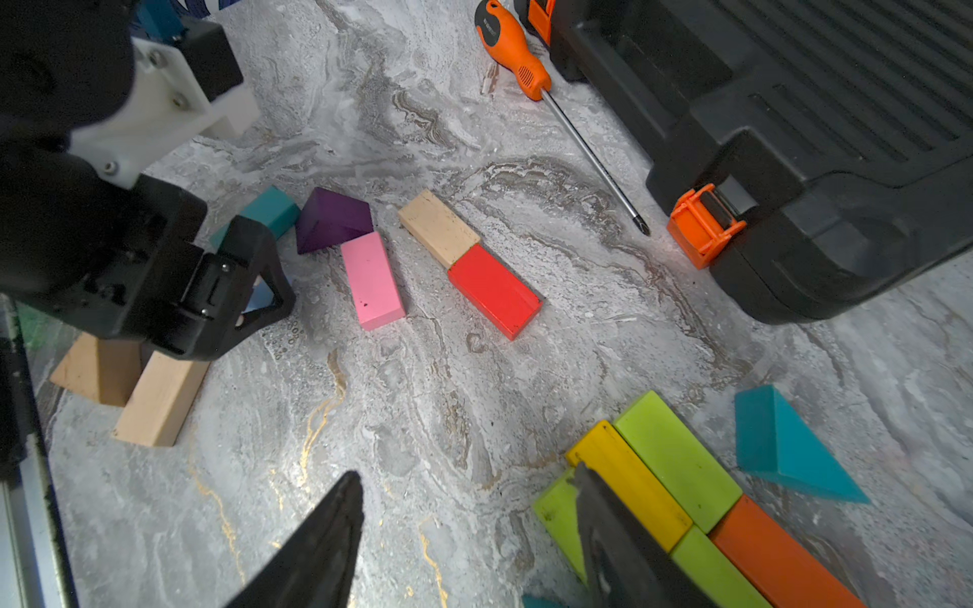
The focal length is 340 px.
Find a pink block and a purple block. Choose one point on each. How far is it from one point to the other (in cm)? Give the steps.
Pink block: pixel (380, 309), depth ≈ 21.8 cm
Purple block: pixel (336, 216), depth ≈ 23.8 cm
Offset in the image plane ≈ 7.0 cm
Depth offset = 23.8 − 21.8 = 2.0 cm
Straight-line distance = √(offset in the image plane² + depth offset²) = √(7.0² + 2.0²) = 7.3 cm
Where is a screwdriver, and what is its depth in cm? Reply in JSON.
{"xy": [498, 26], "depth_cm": 30.0}
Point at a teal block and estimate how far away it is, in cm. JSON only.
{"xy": [782, 452], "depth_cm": 16.6}
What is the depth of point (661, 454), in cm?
18.1
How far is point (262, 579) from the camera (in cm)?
6.1
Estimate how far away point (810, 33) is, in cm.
20.9
